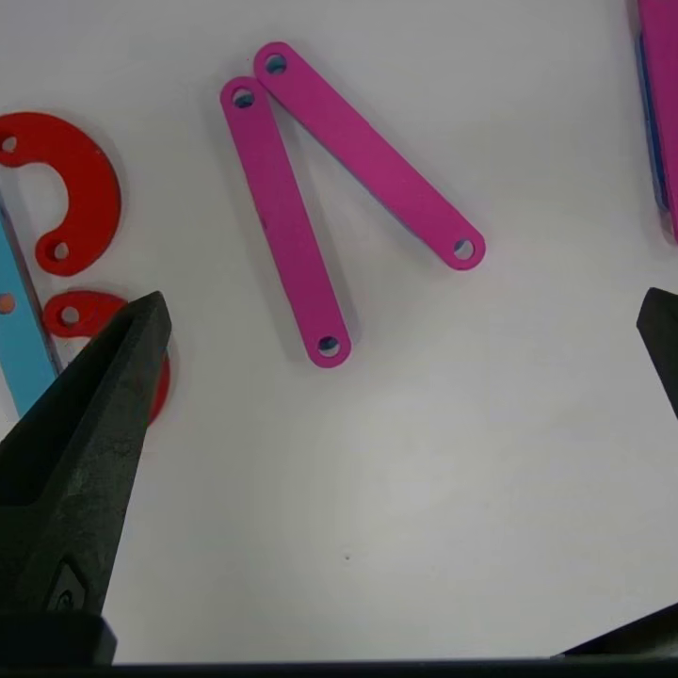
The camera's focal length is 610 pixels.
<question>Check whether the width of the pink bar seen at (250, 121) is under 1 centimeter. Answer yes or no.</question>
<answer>no</answer>
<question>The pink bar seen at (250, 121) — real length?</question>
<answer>about 13.2 centimeters</answer>
